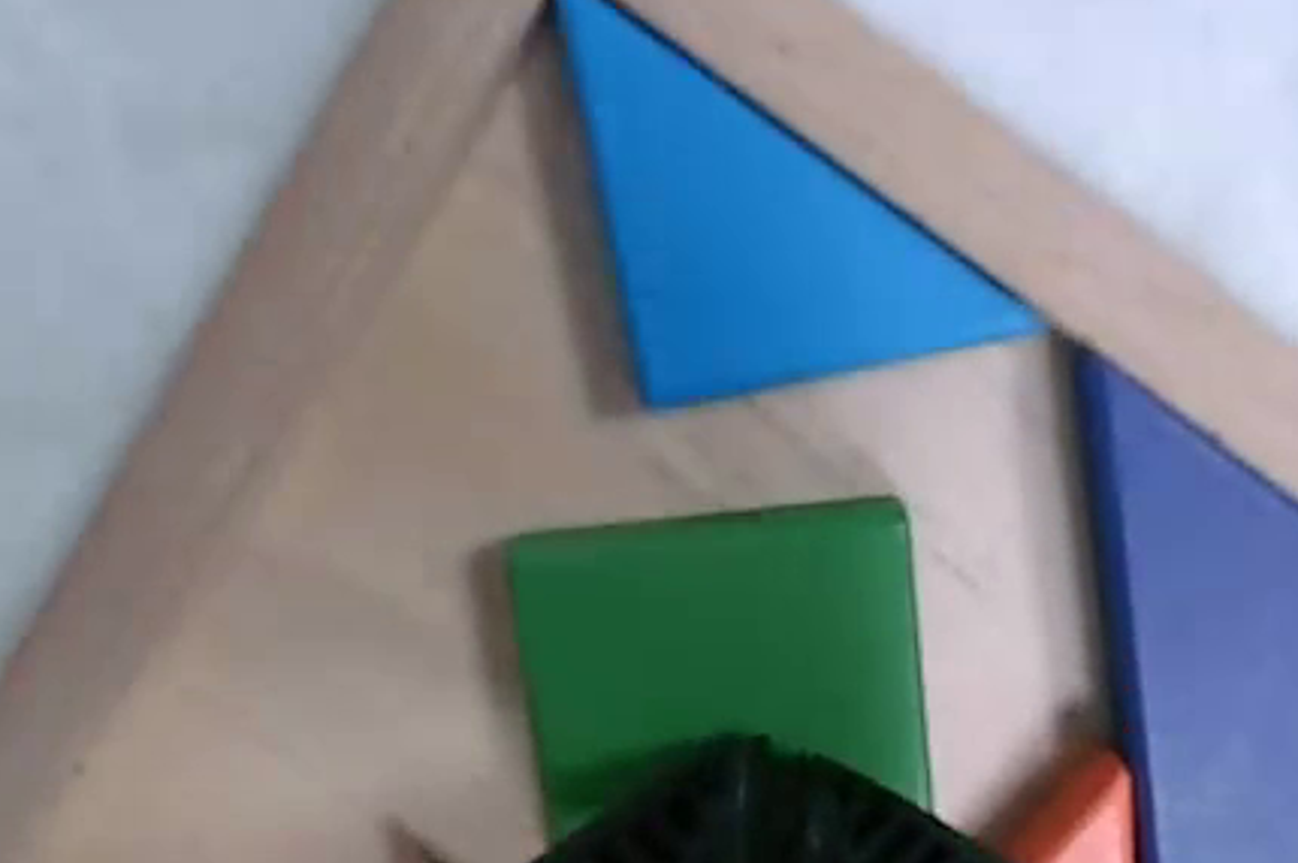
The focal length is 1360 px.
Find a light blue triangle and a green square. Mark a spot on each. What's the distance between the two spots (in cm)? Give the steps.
Light blue triangle: at (753, 227), depth ≈ 10.9 cm
Green square: at (722, 650), depth ≈ 11.8 cm
Gap in the image plane ≈ 3.4 cm
Depth gap = 11.8 - 10.9 = 0.9 cm
Distance = √(gap in the image plane² + depth gap²) = √(3.4² + 0.9²) = 3.5 cm
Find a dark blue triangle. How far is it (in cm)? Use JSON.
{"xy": [1263, 662], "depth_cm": 11.8}
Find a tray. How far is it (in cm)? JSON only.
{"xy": [300, 559], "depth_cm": 12.2}
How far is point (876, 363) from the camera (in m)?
0.111
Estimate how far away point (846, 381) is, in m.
0.118
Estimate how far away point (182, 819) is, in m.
0.129
